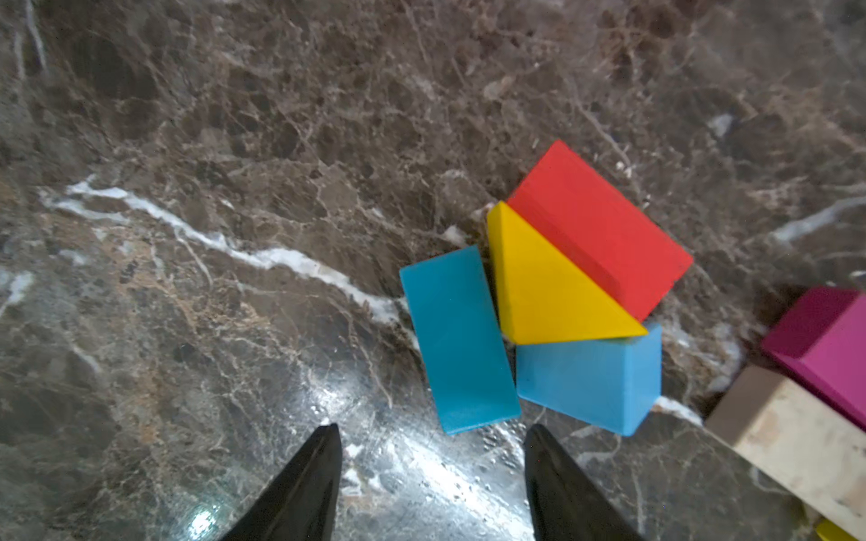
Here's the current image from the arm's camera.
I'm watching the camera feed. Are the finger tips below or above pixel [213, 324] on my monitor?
below
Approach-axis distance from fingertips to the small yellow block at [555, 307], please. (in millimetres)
15
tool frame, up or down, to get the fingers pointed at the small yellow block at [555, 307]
up
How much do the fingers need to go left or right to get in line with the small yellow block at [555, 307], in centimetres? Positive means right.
+3.8
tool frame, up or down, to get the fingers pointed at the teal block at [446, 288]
up
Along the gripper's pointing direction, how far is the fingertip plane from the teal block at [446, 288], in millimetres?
30
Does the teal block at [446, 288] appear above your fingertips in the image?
yes
